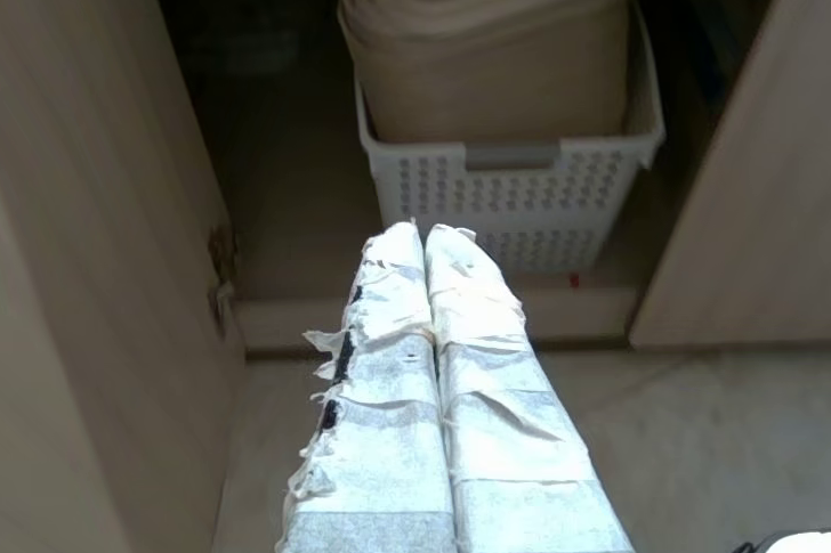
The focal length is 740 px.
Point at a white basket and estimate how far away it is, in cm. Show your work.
Pixel: (534, 194)
Endpoints: (379, 198), (662, 124)
Size in pixels = √((662 − 379)² + (198 − 124)²) = 293 px
Physical size ≈ 25.1 cm
Distance = focal length × physical size ÷ size in pixels = 740 × 25.1 ÷ 293 = 63.4 cm
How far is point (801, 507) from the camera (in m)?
0.699
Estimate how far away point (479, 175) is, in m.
0.647
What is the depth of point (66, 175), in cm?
41.0
